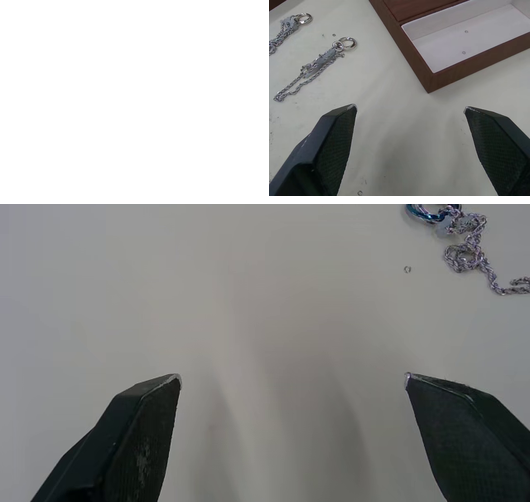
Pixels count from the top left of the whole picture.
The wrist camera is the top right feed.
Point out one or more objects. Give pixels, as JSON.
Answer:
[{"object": "thin silver metal chains", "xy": [317, 66]}]

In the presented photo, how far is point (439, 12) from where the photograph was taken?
0.496 feet

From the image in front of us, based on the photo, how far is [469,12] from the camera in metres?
0.168

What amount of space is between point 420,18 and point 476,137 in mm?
115

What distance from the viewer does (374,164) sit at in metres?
0.119

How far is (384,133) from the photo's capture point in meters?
0.129

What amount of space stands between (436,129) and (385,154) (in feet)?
0.148

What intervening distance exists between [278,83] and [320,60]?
46mm

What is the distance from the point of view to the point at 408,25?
0.480 ft

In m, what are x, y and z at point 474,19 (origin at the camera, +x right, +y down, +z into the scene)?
(0.085, -0.089, 0.178)

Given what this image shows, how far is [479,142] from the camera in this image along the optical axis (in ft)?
0.285

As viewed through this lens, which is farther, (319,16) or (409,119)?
(319,16)

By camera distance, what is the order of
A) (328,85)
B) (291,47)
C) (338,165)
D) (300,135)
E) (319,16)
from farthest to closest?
(319,16) > (291,47) > (328,85) > (300,135) > (338,165)

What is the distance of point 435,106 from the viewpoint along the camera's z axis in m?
0.138

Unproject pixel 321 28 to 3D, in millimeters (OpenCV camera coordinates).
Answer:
(-92, -82, 187)

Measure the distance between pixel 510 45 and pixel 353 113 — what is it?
0.143 metres

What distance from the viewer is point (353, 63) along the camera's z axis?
16.3 cm

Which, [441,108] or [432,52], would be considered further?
[432,52]
